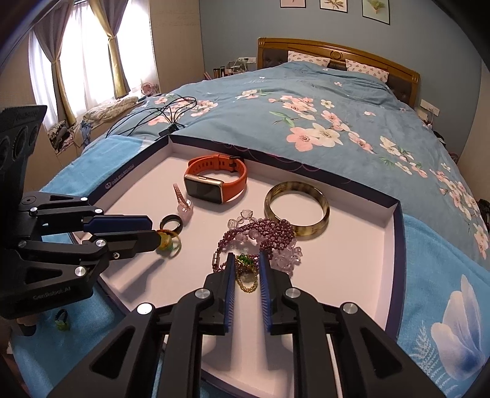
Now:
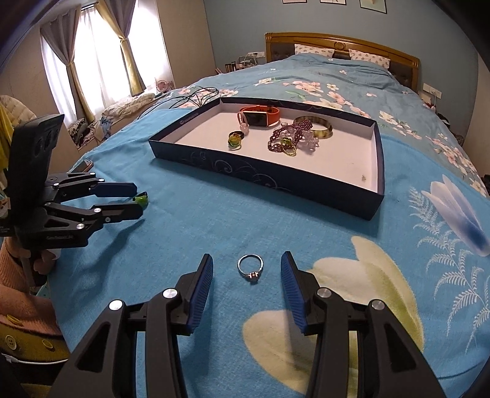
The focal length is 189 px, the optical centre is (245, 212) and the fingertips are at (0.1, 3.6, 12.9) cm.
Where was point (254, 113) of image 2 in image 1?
[203, 181]
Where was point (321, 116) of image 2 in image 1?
[314, 183]
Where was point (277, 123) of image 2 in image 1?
[241, 195]
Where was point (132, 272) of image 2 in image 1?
out of view
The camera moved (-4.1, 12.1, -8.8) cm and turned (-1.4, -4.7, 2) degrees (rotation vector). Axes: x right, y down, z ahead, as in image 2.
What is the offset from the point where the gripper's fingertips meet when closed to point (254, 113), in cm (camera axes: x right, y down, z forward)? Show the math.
Match in image 1: (203, 181)
Lens distortion: too large to triangulate
Estimated depth ≈ 26.1 cm
Right of the camera ≈ 1.4 cm
Down from the camera ≈ -15.2 cm
Offset = (right, down, depth) - fingertips = (1.4, -15.2, 26.1) - (0.1, 3.6, 12.9) = (1.3, -18.8, 13.2) cm
Between the fingers? no
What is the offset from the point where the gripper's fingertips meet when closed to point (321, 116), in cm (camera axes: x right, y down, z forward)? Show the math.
Match in image 1: (314, 183)
Lens distortion: too large to triangulate
Estimated depth ≈ 26.2 cm
Right of the camera ≈ 12.4 cm
Down from the camera ≈ -15.7 cm
Offset = (right, down, depth) - fingertips = (12.4, -15.7, 26.2) - (0.1, 3.6, 12.9) = (12.3, -19.3, 13.3) cm
Between the fingers? no
